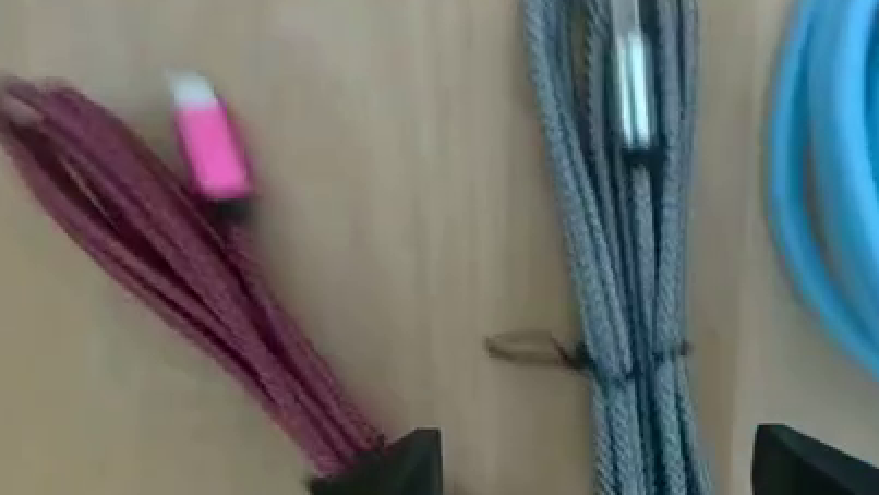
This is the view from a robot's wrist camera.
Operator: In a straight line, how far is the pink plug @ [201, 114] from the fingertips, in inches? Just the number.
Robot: 3.8
